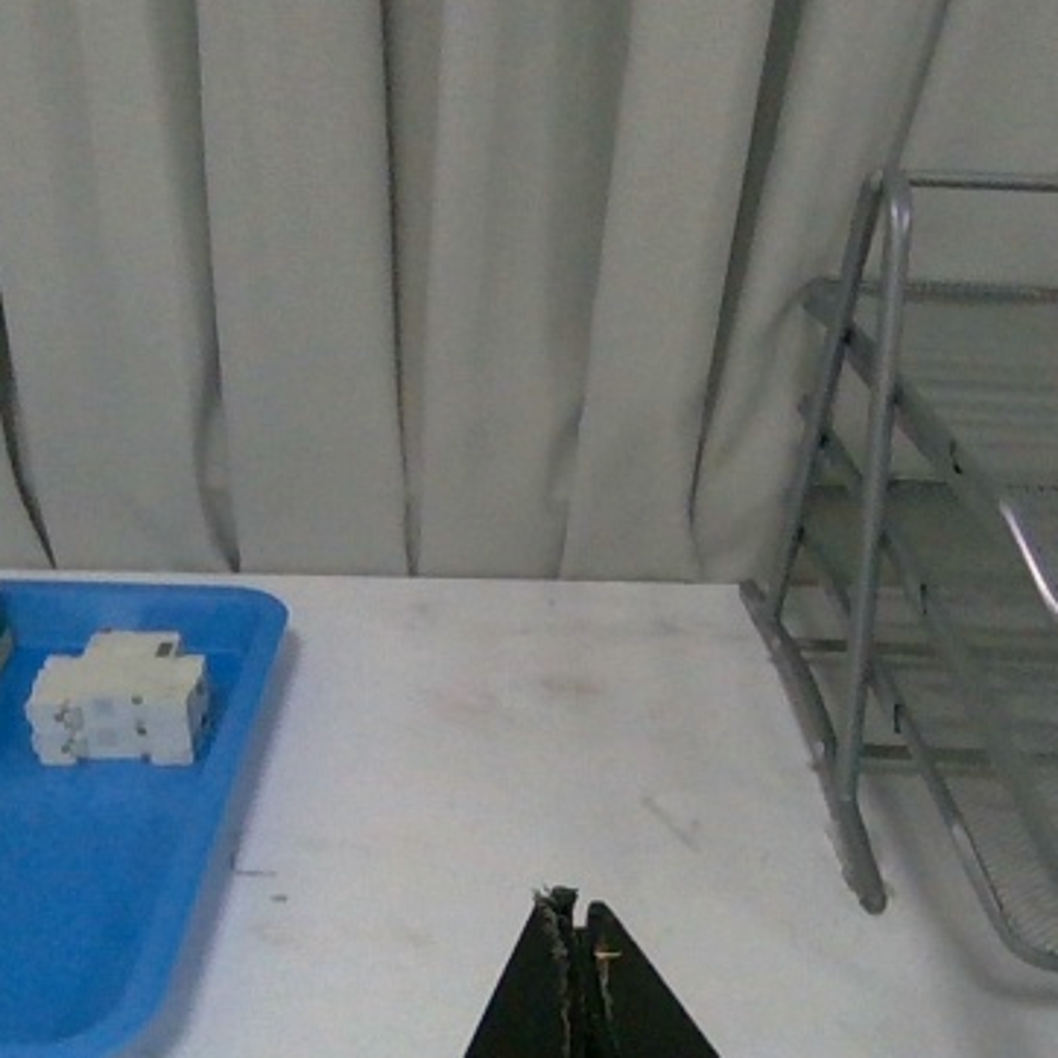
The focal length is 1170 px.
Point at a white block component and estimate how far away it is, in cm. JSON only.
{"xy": [130, 697], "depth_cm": 54.4}
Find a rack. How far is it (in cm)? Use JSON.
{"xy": [1024, 527], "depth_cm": 37.0}
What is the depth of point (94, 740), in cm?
55.6
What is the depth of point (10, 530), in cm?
71.9
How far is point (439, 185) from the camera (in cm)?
58.7
